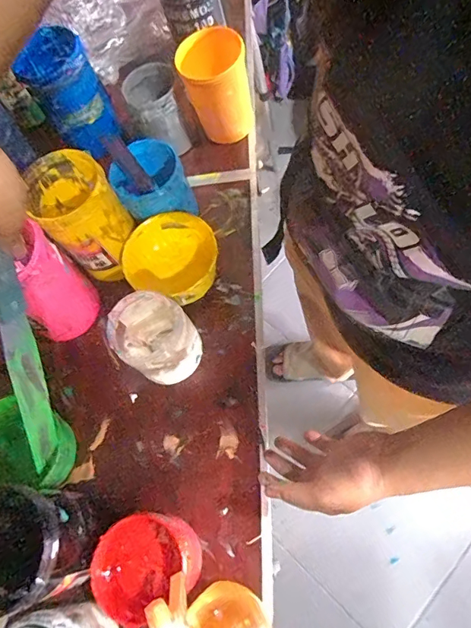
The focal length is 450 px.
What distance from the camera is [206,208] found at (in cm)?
61.7

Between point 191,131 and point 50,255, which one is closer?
point 50,255

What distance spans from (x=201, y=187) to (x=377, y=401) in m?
0.383

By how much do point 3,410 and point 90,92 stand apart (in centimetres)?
42.9

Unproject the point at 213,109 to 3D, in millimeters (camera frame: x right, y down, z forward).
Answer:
(-29, -264, 576)

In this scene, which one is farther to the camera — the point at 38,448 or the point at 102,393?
the point at 102,393

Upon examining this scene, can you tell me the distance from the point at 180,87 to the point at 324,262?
380 millimetres

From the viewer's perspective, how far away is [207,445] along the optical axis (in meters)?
0.504

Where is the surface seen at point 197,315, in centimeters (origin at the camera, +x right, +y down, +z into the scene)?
(-4.7, 0.2, 56.3)

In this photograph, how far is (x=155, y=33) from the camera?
0.747 m

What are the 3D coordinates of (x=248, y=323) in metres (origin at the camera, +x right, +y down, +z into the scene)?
(0.017, 0.012, 0.553)

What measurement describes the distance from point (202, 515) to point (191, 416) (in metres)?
0.106

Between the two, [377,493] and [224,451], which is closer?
[377,493]

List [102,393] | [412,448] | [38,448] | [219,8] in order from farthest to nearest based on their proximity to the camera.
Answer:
[219,8] > [102,393] > [38,448] > [412,448]

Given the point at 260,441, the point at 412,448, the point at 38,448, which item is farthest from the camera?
the point at 260,441

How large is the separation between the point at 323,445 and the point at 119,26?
78.5 centimetres

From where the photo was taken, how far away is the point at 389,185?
22.3cm

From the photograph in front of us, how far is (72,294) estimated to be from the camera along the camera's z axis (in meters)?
0.528

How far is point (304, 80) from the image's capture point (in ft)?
4.982

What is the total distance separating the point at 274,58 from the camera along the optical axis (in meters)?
1.431

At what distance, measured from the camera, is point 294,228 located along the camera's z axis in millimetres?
401

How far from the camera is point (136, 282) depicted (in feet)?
1.770

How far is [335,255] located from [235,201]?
0.301 m
